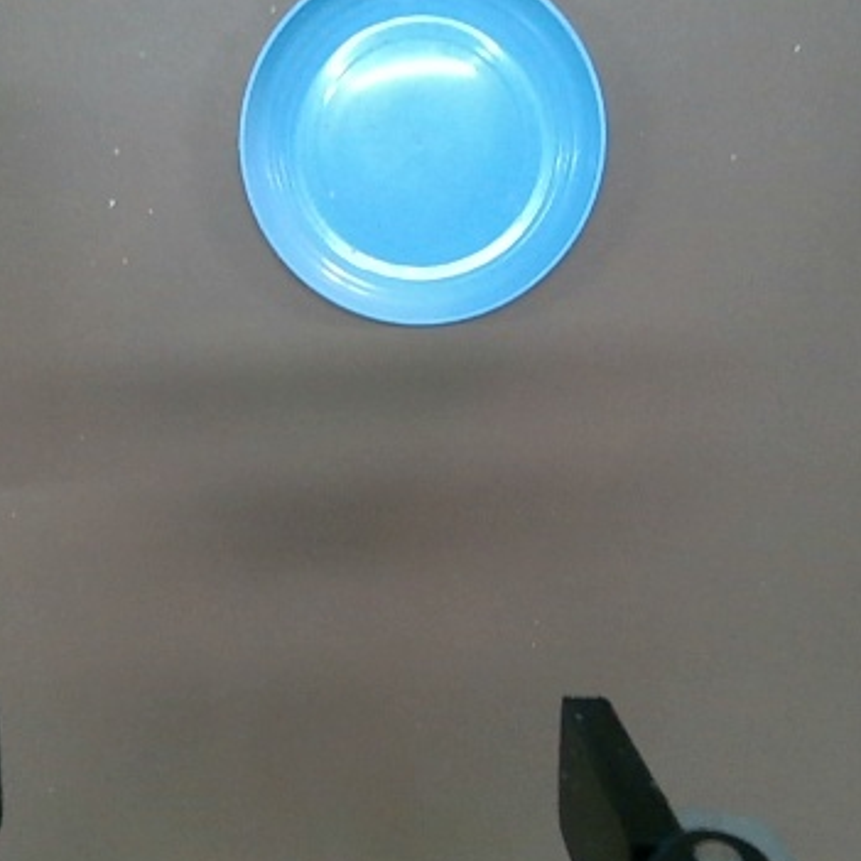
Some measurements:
| camera depth of the plate located at (x=420, y=136) | 534 mm |
| Fingers up or down in cam image for the plate located at (x=420, y=136) | Up |
| TCP lateral offset to the plate located at (x=420, y=136) | 53 mm right |
